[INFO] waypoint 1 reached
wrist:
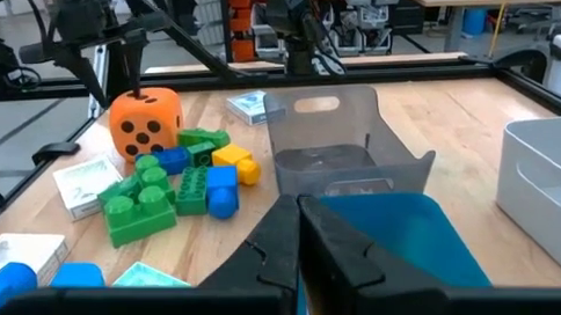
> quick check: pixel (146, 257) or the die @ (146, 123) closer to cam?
Pixel (146, 257) is closest.
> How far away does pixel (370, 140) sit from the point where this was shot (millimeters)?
474 mm or so.
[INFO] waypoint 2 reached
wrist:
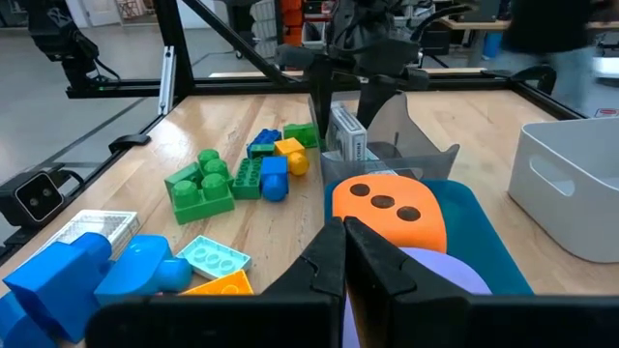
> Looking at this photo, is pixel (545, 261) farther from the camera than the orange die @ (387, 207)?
Yes.
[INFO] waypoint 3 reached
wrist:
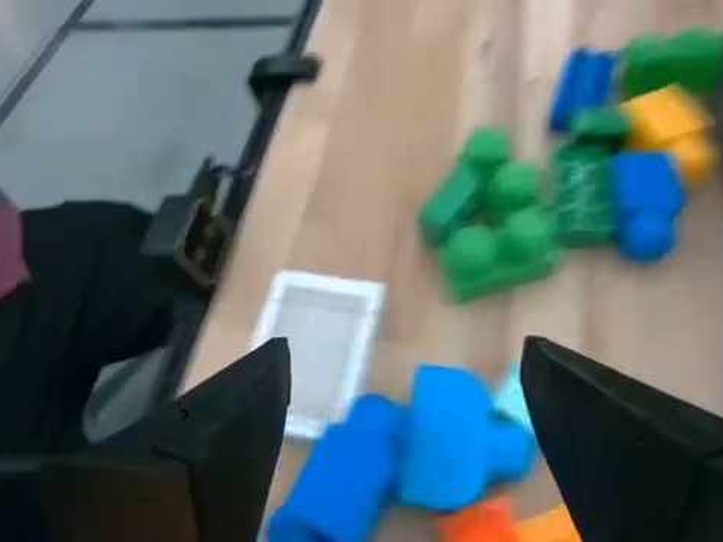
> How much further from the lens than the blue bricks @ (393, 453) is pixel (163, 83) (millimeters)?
1545 mm more distance.
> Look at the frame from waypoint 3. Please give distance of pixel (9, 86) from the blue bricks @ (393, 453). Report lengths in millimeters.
Roughly 2344 mm.
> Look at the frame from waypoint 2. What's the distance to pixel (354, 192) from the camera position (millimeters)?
The camera is 246 mm from pixel (354, 192).
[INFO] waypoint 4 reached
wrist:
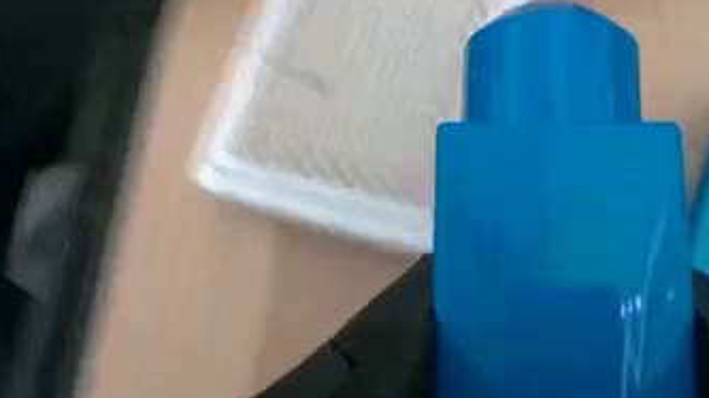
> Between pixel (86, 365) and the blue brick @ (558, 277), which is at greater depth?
Pixel (86, 365) is further away.
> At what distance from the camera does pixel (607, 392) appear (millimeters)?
Pixel (607, 392) sits about 76 mm away.
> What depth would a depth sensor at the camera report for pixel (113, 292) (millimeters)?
The camera is 189 mm from pixel (113, 292).
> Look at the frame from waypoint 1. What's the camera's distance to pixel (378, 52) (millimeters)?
2253 mm.
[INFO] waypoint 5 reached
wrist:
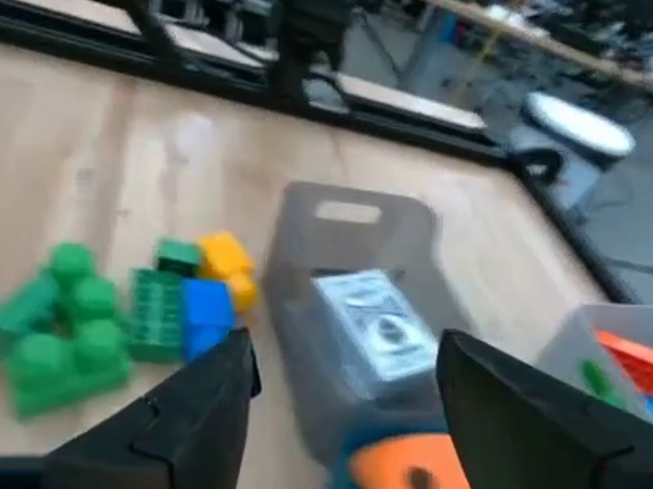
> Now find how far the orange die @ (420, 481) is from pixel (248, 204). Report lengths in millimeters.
approx 309 mm
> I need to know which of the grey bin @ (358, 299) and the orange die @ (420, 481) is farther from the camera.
The grey bin.
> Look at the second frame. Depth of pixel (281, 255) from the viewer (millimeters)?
Looks like 300 mm.
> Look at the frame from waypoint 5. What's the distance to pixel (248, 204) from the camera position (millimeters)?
I'd say 482 mm.
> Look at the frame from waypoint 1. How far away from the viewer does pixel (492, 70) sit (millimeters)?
The camera is 714 mm from pixel (492, 70).
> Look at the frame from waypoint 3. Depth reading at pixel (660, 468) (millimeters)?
About 63 mm.
